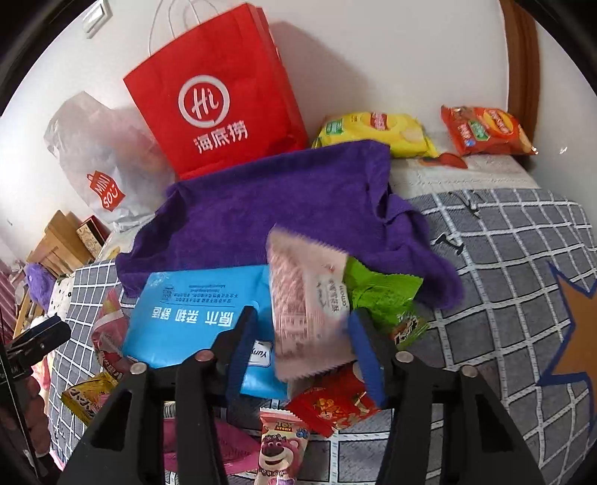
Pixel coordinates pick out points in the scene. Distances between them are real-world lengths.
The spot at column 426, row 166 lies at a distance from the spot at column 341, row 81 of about 21 cm.
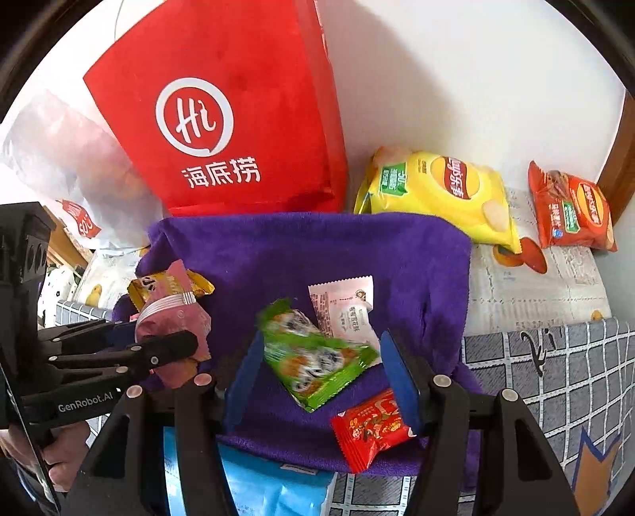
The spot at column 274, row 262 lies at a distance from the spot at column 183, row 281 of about 10 cm.
